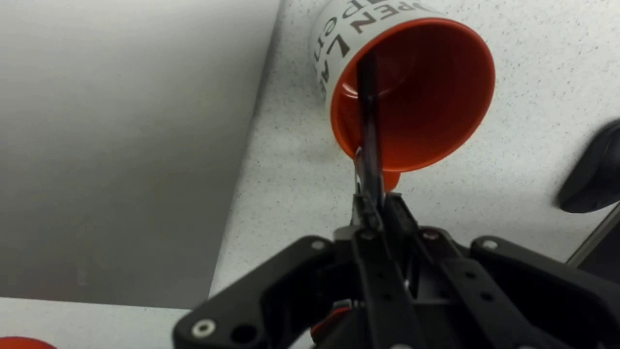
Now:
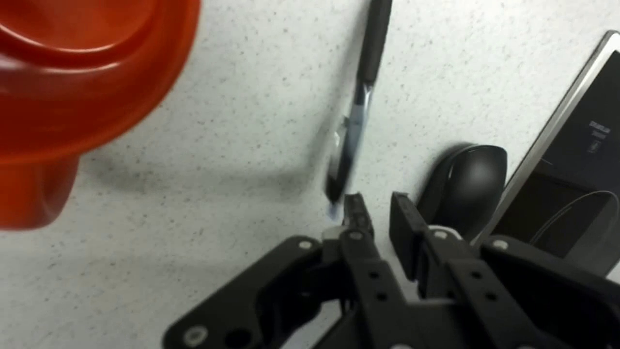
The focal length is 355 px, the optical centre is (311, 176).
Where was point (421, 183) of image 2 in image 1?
[579, 152]
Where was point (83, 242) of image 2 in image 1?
[347, 195]
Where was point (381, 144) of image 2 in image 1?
[547, 125]
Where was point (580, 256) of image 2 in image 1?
out of view
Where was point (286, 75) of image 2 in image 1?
hidden
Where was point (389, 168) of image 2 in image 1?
[552, 142]
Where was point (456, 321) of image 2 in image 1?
on the gripper
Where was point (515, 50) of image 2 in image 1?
out of view
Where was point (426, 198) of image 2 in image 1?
[584, 163]
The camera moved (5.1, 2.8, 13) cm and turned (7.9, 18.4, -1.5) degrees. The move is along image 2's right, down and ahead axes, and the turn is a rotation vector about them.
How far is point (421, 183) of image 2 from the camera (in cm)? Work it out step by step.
In image 1: (579, 152)
Lens distortion: small
Corrected for the turn = (579, 152) rotated by (-7.9, -18.4, 1.5) degrees = (431, 206)
Parallax in y = 206 - 183 = 23 px
Pixels from centre = 206 - 176 = 30 px
Depth = (focal length * move down - pixels from centre * move ahead) / parallax = (355 * 2.8 - 30 * 13) / 23 = (994 - 390) / 23 = 604 / 23 = 26.3 cm
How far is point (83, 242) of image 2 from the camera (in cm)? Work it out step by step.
In image 1: (347, 195)
Lens distortion: small
Corrected for the turn = (347, 195) rotated by (-7.9, -18.4, 1.5) degrees = (230, 246)
Parallax in x = 230 - 83 = 147 px
Pixels from centre = 230 - 311 = -81 px
Depth = (focal length * move right - pixels from centre * move ahead) / parallax = (355 * 5.1 - (-81) * 13) / 147 = (1810.5 - (-1053)) / 147 = 2863.5 / 147 = 19.5 cm
